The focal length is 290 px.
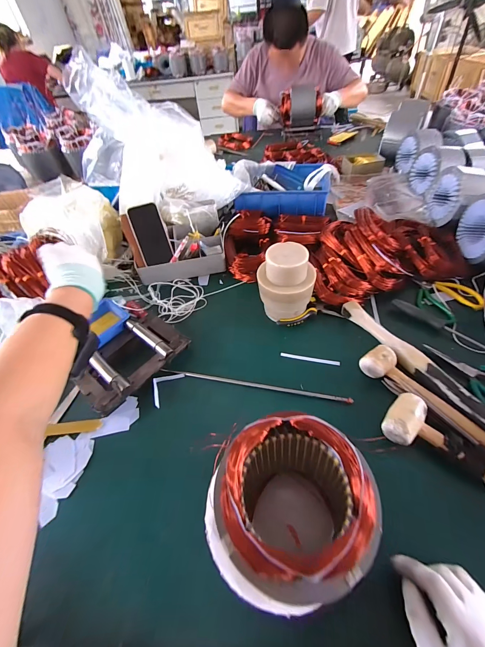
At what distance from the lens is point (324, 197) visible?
0.843 m

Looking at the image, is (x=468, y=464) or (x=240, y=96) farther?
(x=240, y=96)

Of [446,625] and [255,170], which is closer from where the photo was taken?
[446,625]

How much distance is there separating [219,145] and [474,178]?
108.1 centimetres

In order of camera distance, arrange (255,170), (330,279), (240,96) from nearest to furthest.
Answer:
(330,279) → (255,170) → (240,96)

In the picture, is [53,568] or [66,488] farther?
[66,488]

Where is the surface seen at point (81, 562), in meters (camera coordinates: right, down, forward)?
(-0.209, 0.310, 0.398)

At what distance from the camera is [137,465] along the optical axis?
47.7 cm

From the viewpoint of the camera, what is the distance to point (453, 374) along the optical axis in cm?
50.3

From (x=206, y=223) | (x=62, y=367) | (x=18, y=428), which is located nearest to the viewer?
(x=18, y=428)

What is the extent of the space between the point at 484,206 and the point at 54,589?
103.2 centimetres

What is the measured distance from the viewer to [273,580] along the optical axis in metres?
0.247

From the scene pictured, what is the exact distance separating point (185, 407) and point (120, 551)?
204 mm

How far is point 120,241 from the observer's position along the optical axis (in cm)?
81.7

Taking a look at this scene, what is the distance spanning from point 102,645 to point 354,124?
1908 millimetres

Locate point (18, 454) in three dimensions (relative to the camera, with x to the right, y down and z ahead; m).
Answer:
(-0.186, 0.108, 0.251)

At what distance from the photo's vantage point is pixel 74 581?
38.6 cm

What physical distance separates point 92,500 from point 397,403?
0.479 m

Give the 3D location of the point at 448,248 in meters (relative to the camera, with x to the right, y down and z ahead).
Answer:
(0.538, -0.197, 0.738)

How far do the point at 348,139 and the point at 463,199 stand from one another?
32.70 inches

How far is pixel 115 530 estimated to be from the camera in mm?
422

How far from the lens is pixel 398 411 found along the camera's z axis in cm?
43.3

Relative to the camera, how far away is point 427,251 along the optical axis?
0.694 m
